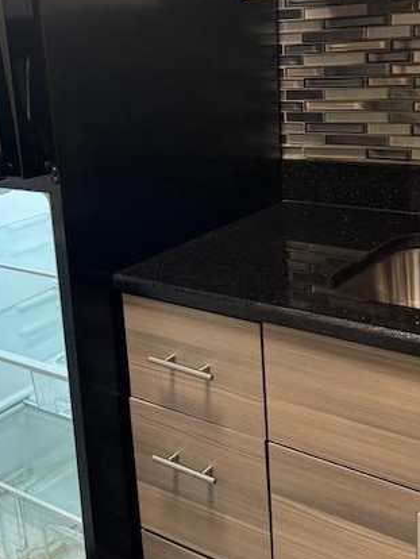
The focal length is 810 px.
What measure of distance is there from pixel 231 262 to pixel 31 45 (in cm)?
50

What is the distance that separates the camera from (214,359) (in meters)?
1.36

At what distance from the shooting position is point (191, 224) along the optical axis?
5.18ft

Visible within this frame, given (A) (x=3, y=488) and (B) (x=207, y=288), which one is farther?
(A) (x=3, y=488)

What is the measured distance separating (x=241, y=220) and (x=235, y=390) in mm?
466

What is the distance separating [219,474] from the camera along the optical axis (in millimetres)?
1412

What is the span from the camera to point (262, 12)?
1692 millimetres

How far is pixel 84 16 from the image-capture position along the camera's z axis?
1.29 m

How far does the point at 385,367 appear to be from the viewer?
3.79 feet

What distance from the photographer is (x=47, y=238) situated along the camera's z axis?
1836 millimetres

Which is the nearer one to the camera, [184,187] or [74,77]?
[74,77]

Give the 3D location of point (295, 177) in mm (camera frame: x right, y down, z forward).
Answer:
(188, -228, 1799)

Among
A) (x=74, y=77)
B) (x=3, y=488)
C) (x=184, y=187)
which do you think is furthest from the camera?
(x=3, y=488)

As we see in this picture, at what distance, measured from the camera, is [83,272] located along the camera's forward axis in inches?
54.2

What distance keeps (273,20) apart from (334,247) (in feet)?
1.87

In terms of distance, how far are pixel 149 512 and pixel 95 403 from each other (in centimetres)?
25

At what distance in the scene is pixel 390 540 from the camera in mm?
1225

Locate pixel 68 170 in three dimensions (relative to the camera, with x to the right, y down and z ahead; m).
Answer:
(-0.23, -0.18, 1.31)

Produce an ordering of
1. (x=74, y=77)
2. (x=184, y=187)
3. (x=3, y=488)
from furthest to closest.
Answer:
(x=3, y=488) → (x=184, y=187) → (x=74, y=77)

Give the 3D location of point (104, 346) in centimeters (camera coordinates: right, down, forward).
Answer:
(-19, 12, 146)

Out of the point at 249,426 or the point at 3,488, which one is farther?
the point at 3,488

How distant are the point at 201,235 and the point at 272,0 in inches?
21.4

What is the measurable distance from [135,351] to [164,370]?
7cm
